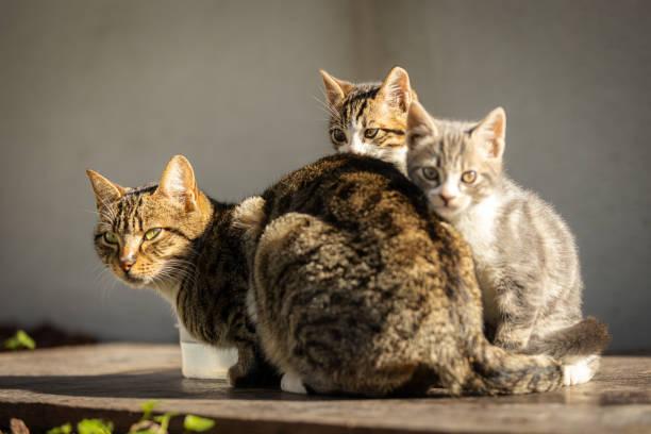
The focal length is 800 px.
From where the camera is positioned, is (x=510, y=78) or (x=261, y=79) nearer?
(x=510, y=78)

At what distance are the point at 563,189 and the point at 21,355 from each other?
403cm

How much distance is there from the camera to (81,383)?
3787 mm

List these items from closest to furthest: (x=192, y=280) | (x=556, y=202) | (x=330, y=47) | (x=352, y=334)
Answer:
(x=352, y=334)
(x=192, y=280)
(x=556, y=202)
(x=330, y=47)

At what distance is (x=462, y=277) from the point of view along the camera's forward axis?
2.62m

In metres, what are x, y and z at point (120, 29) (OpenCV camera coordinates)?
(-1.86, -1.71, 7.31)

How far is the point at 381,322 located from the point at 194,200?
126cm

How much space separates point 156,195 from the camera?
344cm

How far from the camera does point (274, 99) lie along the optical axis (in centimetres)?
707

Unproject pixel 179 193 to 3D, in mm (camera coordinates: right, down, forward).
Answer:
(-631, -103, 3463)

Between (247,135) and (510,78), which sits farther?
(247,135)

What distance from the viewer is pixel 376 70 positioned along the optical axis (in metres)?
6.84

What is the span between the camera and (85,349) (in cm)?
635

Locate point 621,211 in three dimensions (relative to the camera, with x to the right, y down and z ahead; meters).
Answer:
(2.06, -0.04, 5.59)

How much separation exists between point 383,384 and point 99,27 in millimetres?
5738

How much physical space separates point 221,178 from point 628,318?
3.55 m

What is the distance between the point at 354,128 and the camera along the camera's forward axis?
387 cm

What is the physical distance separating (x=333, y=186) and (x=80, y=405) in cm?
122

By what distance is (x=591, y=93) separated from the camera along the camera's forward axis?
5.60 m

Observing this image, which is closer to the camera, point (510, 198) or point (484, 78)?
point (510, 198)

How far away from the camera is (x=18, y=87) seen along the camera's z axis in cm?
770

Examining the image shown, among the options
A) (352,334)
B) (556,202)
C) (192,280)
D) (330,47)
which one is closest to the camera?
(352,334)

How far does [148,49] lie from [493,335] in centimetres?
538
